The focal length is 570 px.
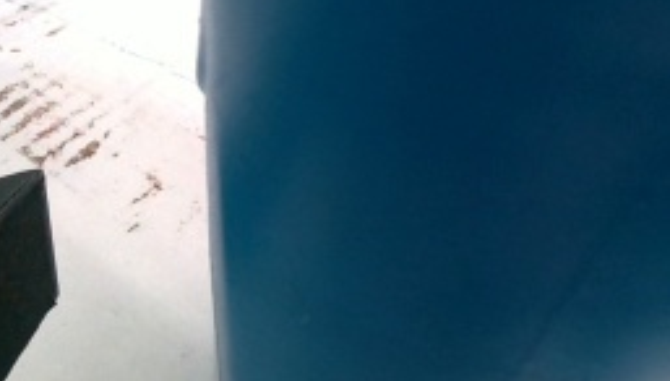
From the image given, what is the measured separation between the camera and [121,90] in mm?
243

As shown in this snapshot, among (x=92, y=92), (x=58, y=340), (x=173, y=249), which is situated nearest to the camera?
(x=58, y=340)

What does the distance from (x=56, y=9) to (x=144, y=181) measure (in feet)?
0.47

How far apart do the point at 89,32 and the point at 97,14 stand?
1.9cm

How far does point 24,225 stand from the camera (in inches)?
3.13

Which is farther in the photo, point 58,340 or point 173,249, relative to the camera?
point 173,249

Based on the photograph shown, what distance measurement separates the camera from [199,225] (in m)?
0.20

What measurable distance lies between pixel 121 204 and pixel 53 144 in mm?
45

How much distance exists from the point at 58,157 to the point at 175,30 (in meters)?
0.10

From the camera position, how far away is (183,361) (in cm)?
16.3

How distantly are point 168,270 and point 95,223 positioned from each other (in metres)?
0.03

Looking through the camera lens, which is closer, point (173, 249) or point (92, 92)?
point (173, 249)

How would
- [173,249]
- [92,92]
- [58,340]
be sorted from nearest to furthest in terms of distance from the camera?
1. [58,340]
2. [173,249]
3. [92,92]

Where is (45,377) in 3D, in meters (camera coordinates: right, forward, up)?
(-0.081, 0.153, -0.052)

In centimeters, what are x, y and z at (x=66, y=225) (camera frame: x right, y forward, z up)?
(-9.3, 18.9, -1.2)

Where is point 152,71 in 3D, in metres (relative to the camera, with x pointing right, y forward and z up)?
(-0.086, 0.256, 0.056)

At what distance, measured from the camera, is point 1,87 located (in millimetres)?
234

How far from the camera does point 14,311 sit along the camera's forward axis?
78 mm

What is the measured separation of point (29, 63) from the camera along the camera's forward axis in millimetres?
248

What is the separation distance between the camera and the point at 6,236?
7.4 centimetres

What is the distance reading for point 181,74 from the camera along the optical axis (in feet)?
0.84

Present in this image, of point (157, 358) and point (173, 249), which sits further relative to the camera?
point (173, 249)

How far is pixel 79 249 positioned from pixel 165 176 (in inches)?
1.70
